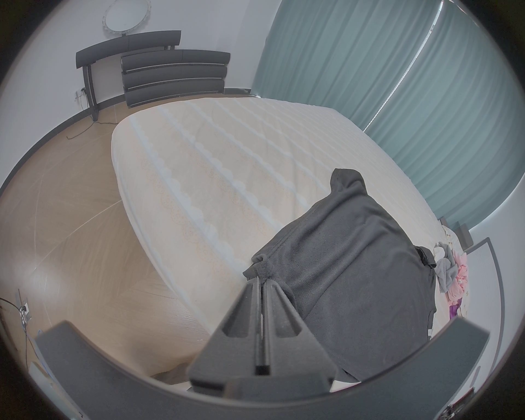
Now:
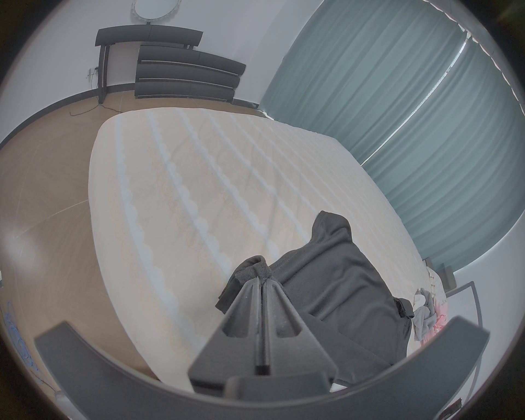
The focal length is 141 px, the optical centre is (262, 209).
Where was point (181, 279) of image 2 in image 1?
[232, 230]
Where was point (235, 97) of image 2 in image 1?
[226, 86]
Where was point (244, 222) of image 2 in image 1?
[273, 180]
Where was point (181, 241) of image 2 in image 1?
[225, 199]
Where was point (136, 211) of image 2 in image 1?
[177, 183]
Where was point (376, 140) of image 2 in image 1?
[375, 104]
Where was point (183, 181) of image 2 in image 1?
[213, 155]
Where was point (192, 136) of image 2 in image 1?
[207, 120]
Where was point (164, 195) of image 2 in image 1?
[200, 167]
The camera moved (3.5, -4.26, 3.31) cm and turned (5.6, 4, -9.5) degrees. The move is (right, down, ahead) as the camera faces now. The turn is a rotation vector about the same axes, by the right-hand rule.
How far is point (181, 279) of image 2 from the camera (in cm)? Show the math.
In image 1: (232, 230)
Lens distortion: too large to triangulate
Estimated depth ~ 13.3 cm
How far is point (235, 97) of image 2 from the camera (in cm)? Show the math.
In image 1: (226, 86)
Lens distortion: too large to triangulate
Estimated depth ~ 153.6 cm
